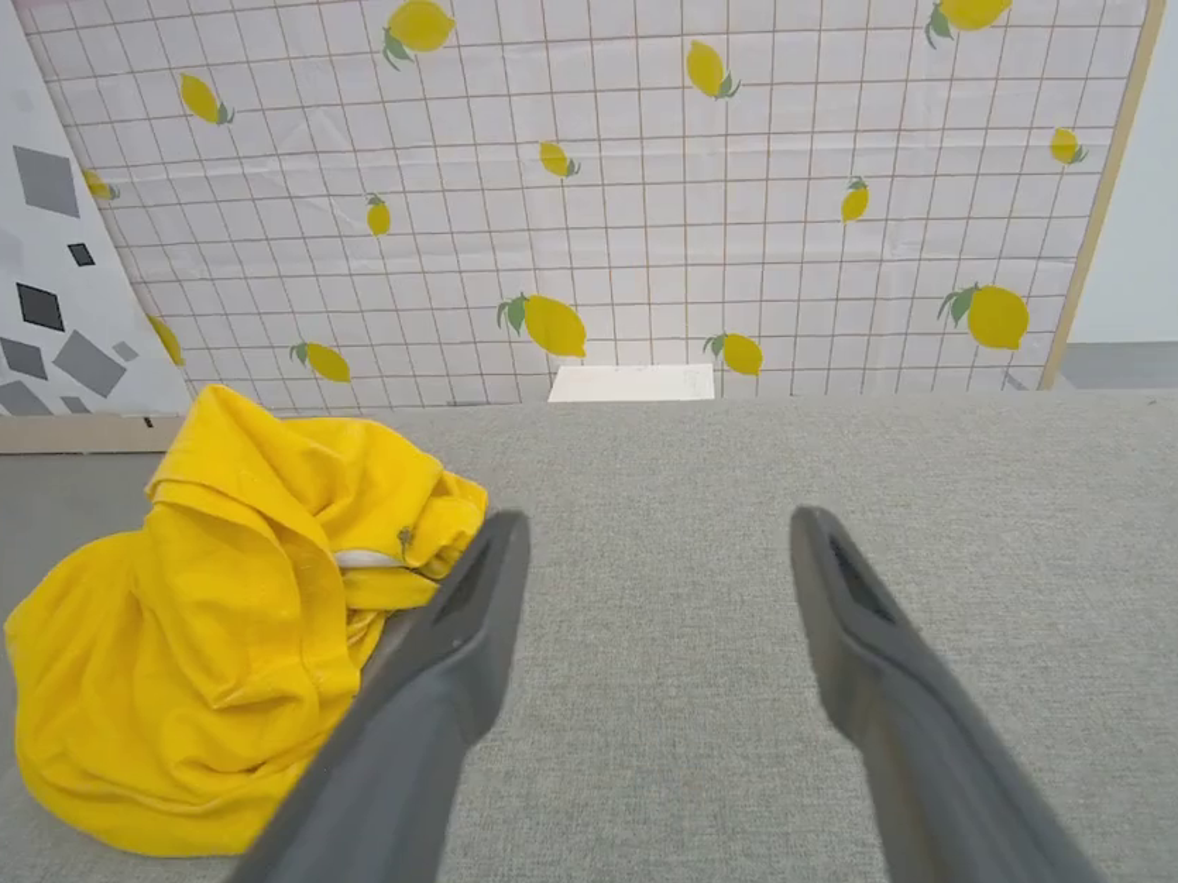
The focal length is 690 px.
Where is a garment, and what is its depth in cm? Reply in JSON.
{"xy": [192, 632], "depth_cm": 22.3}
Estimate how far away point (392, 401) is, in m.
1.02
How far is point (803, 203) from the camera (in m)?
0.84
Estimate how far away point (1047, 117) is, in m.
0.77
